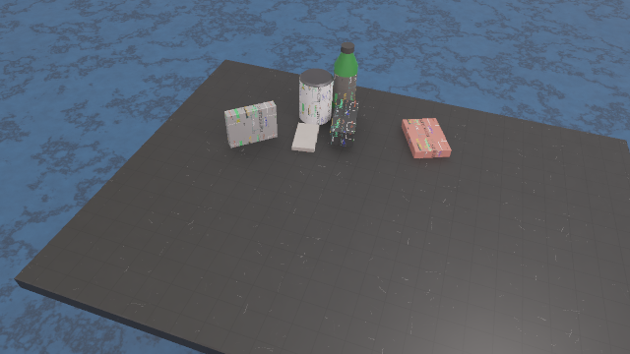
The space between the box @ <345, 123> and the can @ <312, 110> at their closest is 0.3 in.
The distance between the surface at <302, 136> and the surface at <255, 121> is 4.3 in.
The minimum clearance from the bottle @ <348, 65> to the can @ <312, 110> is 0.8 in.
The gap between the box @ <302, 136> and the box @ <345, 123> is 1.1 in.
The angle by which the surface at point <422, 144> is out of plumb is 90°.
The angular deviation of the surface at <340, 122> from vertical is 90°.
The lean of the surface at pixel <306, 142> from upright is 90°.
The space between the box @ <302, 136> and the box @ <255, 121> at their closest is 1.6 in.
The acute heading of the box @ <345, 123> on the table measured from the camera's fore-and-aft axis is 7°.
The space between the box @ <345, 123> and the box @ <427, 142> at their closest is 4.1 in.
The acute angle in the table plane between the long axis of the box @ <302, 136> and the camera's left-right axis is 82°.
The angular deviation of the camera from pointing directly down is 46°.
